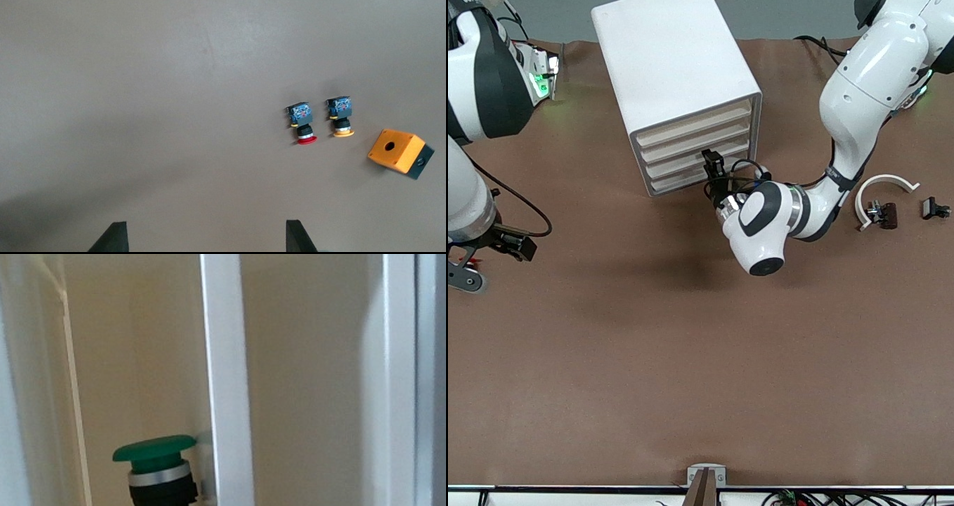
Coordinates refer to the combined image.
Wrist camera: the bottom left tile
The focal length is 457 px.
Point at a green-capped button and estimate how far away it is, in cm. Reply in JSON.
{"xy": [155, 458], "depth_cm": 21.1}
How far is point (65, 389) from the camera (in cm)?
22.2
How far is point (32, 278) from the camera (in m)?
0.17
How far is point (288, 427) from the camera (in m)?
0.30
